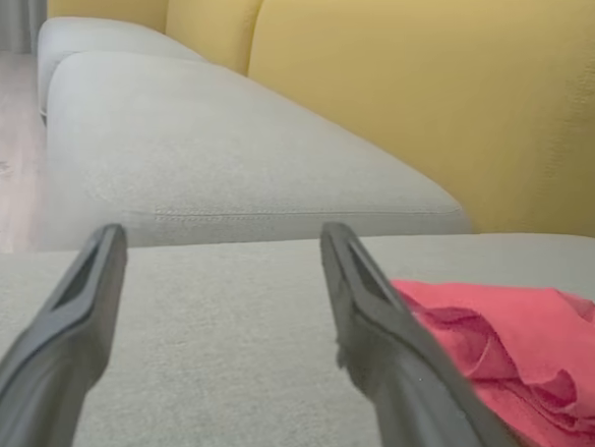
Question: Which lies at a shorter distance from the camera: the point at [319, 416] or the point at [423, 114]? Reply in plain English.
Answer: I'd say the point at [319, 416].

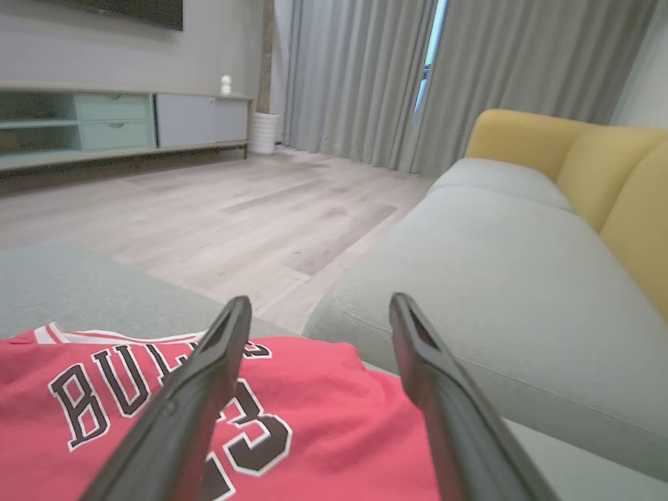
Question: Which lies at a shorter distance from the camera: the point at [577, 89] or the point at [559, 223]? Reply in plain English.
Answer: I'd say the point at [559, 223].

